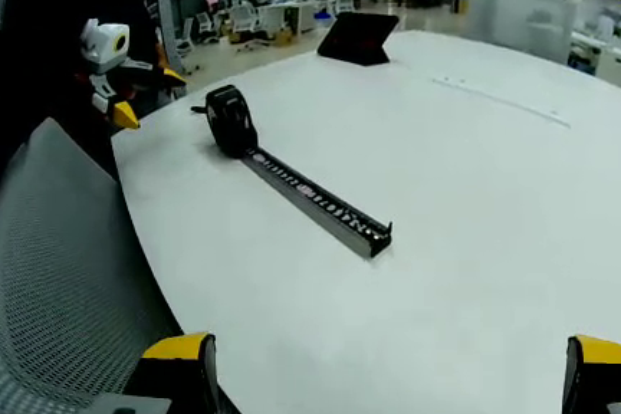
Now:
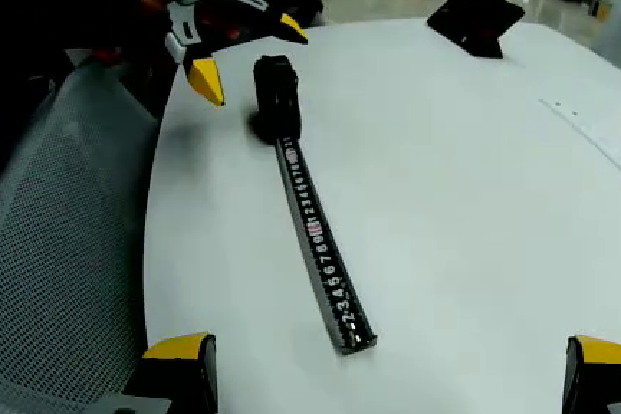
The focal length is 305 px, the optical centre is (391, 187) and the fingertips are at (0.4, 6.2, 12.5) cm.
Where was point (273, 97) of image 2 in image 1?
[235, 115]
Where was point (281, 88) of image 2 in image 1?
[235, 108]
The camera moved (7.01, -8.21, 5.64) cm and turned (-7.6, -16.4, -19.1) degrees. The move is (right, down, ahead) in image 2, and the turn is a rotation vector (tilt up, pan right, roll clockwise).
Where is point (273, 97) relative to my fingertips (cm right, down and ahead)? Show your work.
Match in image 1: (235, 115)
Lens distortion: too large to triangulate
Estimated depth: about 29.8 cm
Right of the camera: about -12.6 cm
Down from the camera: about -9.7 cm
From the fingertips = (right, down, depth) - fingertips = (-12.6, -9.7, 29.8) - (0.4, 6.2, 12.5) = (-13.0, -15.9, 17.3) cm
Would the fingertips close on that exact spot? no
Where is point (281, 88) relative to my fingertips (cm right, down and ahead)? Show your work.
Match in image 1: (235, 108)
Lens distortion: too large to triangulate
Estimated depth: about 29.7 cm
Right of the camera: about -11.8 cm
Down from the camera: about -10.6 cm
From the fingertips = (right, down, depth) - fingertips = (-11.8, -10.6, 29.7) - (0.4, 6.2, 12.5) = (-12.2, -16.8, 17.2) cm
Would the fingertips close on that exact spot? no
